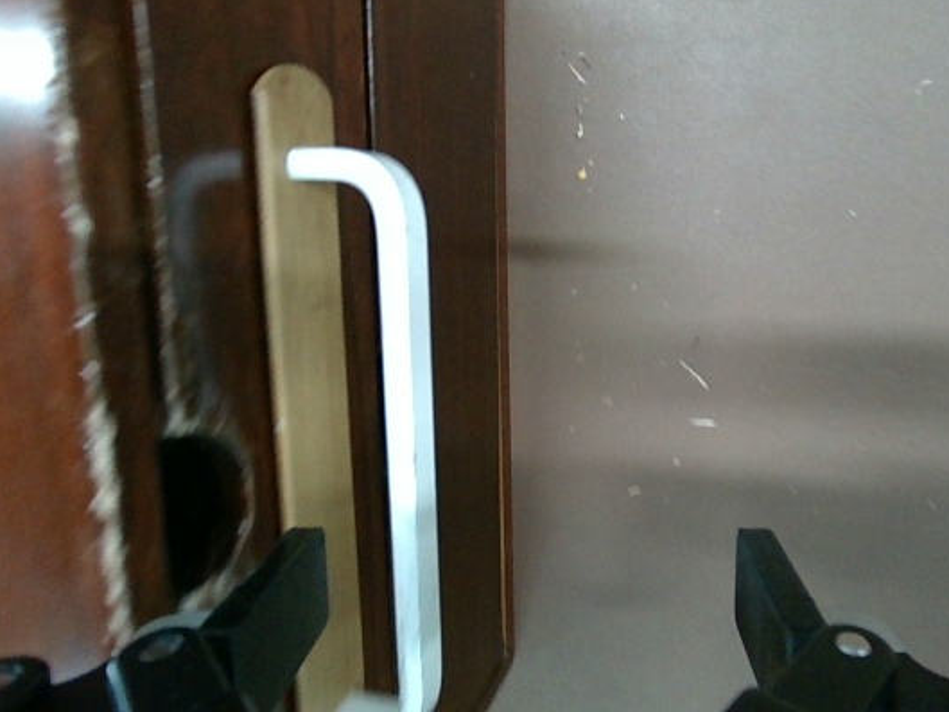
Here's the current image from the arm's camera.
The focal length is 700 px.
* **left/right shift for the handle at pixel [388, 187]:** left by 3.4 centimeters
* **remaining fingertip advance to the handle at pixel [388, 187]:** 0.7 centimeters
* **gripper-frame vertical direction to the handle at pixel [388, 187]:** up
